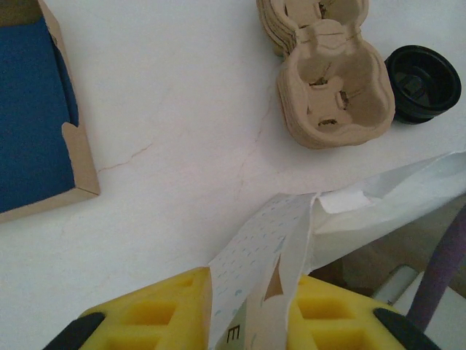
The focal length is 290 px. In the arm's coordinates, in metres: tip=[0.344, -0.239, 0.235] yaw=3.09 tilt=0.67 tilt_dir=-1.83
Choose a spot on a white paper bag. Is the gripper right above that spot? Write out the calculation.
White paper bag: pixel (378, 197)
Spot straight below the gripper: (205, 249)
Gap right in the image ≈ 0.050 m
Gap up in the image ≈ 0.027 m
Image right, in the arm's axes = (cos(yaw), sin(yaw)) = (cos(3.09), sin(3.09)) = (-0.999, 0.052)
Image up, in the arm's axes = (-sin(yaw), cos(yaw)) = (-0.052, -0.999)
Move = gap right × image right + gap up × image up = 0.050 × (-0.999, 0.052) + 0.027 × (-0.052, -0.999) = (-0.051, -0.024) m
Target = tip + move = (0.344, -0.239) + (-0.051, -0.024) = (0.293, -0.263) m
Length of the move = √((-0.051)² + (-0.024)²) = 0.056 m
Lined up (within 0.02 m)? 0.056 ≥ 0.02, so no
